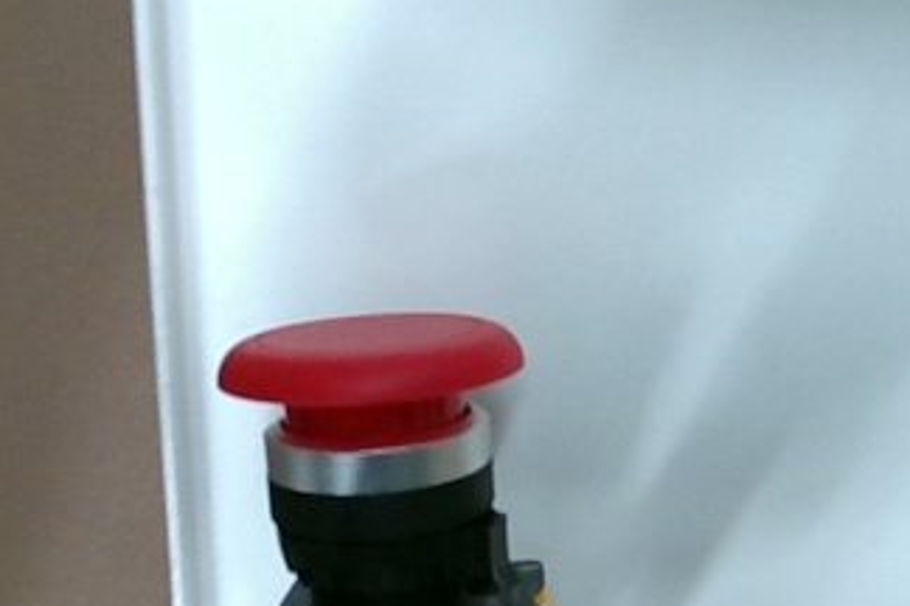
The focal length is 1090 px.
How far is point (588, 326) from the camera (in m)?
0.22
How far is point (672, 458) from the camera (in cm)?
23.1
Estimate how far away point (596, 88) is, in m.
0.21
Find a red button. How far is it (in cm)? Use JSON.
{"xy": [369, 380], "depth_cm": 13.6}
